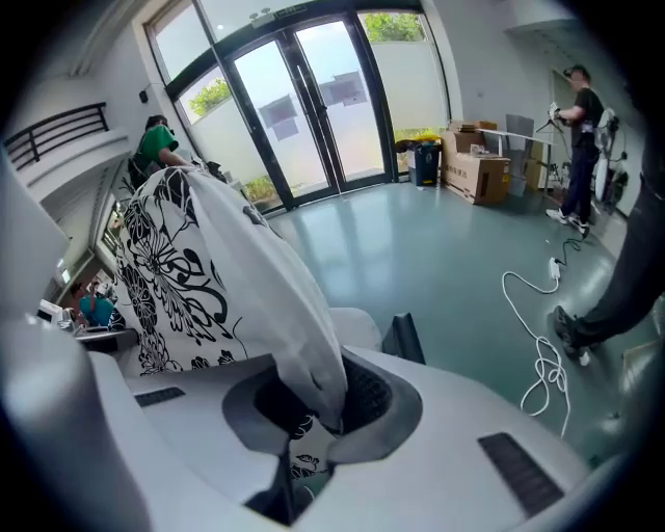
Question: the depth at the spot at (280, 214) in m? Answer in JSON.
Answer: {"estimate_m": 2.19}

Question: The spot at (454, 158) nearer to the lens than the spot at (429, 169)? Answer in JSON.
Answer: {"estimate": true}

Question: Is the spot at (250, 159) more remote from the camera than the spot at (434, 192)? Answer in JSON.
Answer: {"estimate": true}

